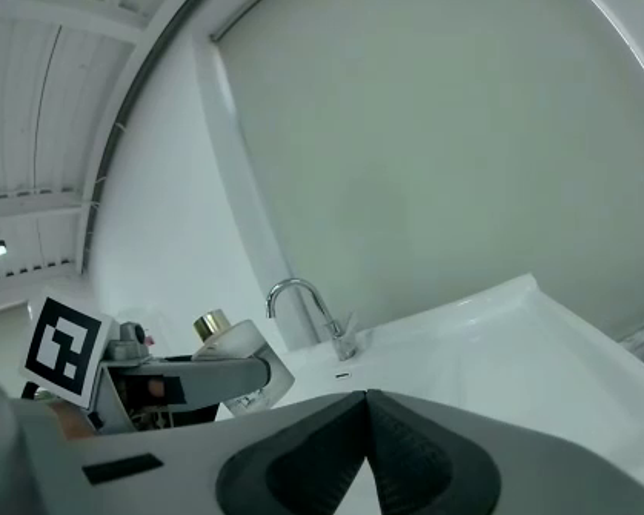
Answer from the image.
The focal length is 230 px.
Which is more close to camera, the bottle at (x=242, y=342) or point (x=162, y=323)?
Answer:
The bottle at (x=242, y=342)
How far does the camera sit from point (x=368, y=202)? Don't use digits.
Answer:
Seventy-three centimetres
What's the length of the vector from the bottle at (x=242, y=342) to point (x=368, y=202)? Don't use digits.
Answer:
Sixty-three centimetres
Please determine whether point (x=232, y=346) is closer to the camera than point (x=463, y=274). True or false?
Answer:
True
farther from camera: point (x=412, y=411) or point (x=199, y=229)?
Answer:
Point (x=199, y=229)
What's the depth to point (x=315, y=142)? Don't use digits.
Answer:
Eighty centimetres
